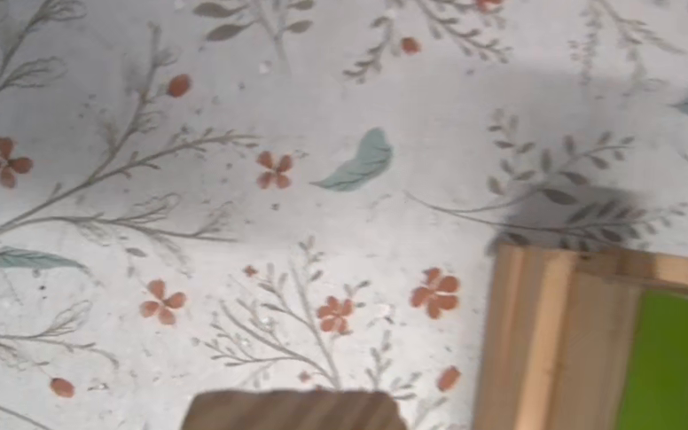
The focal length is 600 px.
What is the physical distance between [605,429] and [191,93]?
0.15m

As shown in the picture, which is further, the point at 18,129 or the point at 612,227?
the point at 612,227

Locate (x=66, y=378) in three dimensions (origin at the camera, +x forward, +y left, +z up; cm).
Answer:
(18.5, 9.2, -5.0)

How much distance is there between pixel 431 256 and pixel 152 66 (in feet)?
0.35

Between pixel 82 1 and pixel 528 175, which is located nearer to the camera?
pixel 82 1

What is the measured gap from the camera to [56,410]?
185mm

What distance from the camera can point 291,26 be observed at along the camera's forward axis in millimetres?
197

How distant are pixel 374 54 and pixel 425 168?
1.50 inches

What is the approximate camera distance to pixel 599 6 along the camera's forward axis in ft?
0.72

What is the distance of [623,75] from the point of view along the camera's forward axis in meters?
0.22

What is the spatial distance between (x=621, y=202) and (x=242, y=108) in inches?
5.33

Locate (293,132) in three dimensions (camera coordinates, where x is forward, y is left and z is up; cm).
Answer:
(19.8, 1.7, 2.4)

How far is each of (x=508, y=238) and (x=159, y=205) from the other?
119mm

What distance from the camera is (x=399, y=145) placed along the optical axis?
206mm

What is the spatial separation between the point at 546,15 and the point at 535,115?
0.03 m

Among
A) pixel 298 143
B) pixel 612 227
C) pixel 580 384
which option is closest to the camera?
pixel 580 384

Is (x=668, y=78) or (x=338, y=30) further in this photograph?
(x=668, y=78)

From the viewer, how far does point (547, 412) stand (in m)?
0.19

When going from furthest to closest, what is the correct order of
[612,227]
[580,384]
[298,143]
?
1. [612,227]
2. [298,143]
3. [580,384]

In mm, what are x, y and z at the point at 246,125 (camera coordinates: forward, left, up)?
(195, 32, 26)

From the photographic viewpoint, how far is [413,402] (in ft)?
0.69

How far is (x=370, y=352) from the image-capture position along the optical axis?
20.6 centimetres

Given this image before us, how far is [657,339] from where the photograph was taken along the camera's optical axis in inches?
5.89
